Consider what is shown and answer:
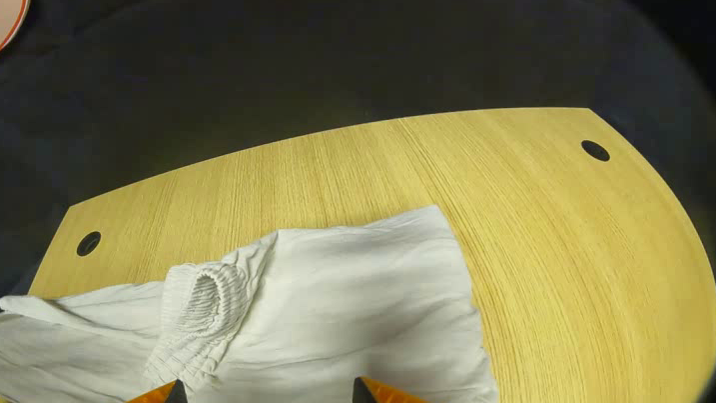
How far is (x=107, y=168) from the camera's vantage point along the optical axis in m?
0.46

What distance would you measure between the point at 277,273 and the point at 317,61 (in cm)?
32.3

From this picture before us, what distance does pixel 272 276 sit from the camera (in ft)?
0.95

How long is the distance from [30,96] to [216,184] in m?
0.36

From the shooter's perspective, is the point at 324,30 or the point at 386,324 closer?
the point at 386,324

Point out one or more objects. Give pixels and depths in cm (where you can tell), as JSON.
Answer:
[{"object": "white trousers", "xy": [341, 333], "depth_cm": 22.9}, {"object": "table", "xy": [579, 283]}]

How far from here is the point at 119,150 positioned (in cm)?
43.8

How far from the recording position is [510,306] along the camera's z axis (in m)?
0.27

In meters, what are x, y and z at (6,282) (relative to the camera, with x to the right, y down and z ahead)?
(-0.856, 0.192, 0.403)

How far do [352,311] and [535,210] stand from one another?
26.7 centimetres

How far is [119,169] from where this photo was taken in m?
0.48

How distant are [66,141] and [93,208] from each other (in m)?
0.23

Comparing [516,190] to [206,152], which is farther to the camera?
[206,152]

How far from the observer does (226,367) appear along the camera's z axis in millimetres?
227

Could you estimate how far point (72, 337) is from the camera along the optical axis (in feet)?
0.82

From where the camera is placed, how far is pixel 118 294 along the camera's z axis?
30.5 cm

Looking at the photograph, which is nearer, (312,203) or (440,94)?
(312,203)

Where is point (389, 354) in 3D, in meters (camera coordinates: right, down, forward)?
(0.029, 0.121, 0.206)
